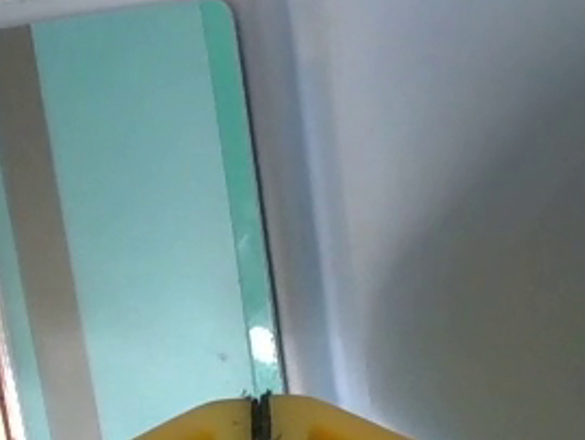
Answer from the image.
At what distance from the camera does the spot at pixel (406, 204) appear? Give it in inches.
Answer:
3.9
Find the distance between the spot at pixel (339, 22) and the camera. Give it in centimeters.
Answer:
9.6
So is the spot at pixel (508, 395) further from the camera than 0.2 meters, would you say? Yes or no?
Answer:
No
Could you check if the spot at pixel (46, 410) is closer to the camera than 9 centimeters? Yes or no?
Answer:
No
